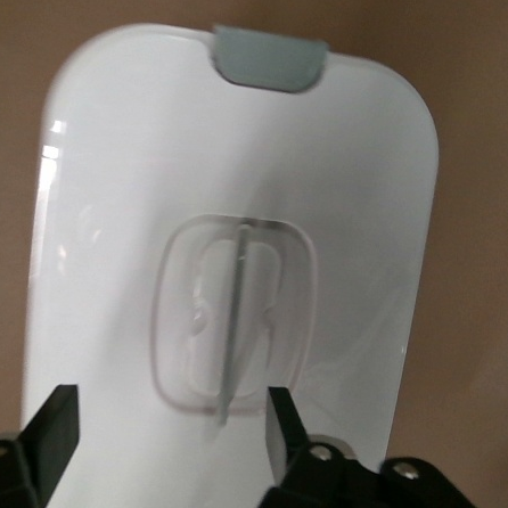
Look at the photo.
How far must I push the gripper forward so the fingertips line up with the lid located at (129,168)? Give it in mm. Something like 119 mm.
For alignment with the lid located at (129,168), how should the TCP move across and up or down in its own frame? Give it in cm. To line the gripper up with the lid located at (129,168) in its own frame, it should move 3 cm to the left and 10 cm up.
